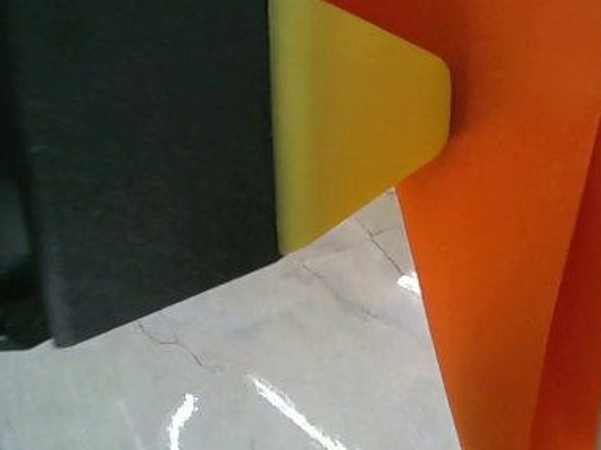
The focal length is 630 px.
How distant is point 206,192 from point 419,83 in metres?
0.04

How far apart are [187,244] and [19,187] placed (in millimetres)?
21

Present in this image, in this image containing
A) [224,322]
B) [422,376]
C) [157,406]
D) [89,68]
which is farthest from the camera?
[157,406]

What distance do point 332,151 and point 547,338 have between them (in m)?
0.05

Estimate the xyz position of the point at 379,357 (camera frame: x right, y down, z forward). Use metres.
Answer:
(0.017, 0.028, 0.131)

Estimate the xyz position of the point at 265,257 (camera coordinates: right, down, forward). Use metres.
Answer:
(-0.005, 0.005, 0.087)

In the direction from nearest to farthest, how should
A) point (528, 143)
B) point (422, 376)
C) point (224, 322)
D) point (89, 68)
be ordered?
1. point (89, 68)
2. point (528, 143)
3. point (422, 376)
4. point (224, 322)

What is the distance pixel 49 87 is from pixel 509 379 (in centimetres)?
8.6

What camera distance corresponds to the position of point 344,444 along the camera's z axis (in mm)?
143

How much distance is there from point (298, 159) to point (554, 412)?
0.211 feet

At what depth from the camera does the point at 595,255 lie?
95 millimetres

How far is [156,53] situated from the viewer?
0.08 metres

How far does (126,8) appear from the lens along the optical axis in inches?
2.94

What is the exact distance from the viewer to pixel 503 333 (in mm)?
108

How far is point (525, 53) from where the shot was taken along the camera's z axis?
9.8 centimetres

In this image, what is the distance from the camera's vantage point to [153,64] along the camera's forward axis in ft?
0.25

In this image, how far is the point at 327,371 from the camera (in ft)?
0.47

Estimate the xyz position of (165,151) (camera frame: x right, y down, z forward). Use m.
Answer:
(-0.017, -0.009, 0.080)

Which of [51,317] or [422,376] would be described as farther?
[422,376]

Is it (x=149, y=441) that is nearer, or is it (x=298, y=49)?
(x=298, y=49)

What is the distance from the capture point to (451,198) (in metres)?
0.11

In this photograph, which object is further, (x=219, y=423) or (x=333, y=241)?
(x=219, y=423)
